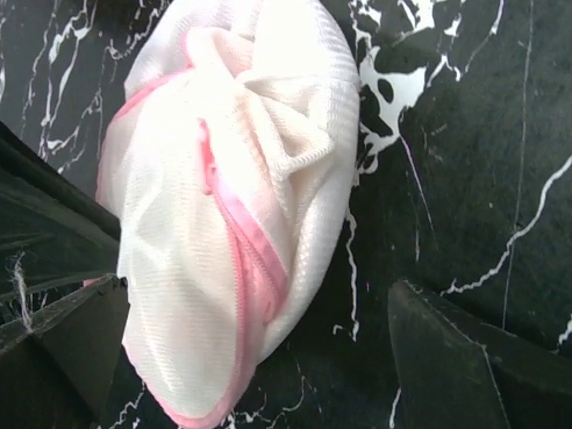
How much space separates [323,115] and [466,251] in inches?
2.41

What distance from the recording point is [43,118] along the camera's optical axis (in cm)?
34.4

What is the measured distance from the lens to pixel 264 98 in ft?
0.520

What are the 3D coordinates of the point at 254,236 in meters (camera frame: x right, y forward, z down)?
(-0.010, 0.152, 0.007)

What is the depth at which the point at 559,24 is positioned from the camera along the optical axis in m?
0.143

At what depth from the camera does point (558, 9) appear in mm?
144

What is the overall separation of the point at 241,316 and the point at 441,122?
90 millimetres

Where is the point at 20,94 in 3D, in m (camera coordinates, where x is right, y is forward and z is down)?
(-0.196, 0.369, -0.088)

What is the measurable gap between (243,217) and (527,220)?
0.083 metres

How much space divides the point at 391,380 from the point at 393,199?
0.204 feet

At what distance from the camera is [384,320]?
174mm

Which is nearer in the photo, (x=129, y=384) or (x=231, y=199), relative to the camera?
(x=231, y=199)

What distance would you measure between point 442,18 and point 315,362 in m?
0.129

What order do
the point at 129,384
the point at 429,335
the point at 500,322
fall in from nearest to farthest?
the point at 429,335 → the point at 500,322 → the point at 129,384

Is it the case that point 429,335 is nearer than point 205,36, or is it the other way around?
point 429,335

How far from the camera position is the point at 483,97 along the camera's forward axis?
156 millimetres

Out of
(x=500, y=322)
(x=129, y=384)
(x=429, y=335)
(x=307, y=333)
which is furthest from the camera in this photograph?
(x=129, y=384)

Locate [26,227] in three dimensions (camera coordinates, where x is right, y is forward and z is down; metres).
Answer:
(-0.100, 0.191, 0.005)

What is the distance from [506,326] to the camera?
14.8 cm

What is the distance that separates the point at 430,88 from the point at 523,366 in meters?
0.111

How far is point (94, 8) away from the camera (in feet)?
1.005

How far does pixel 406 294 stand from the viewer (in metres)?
0.129
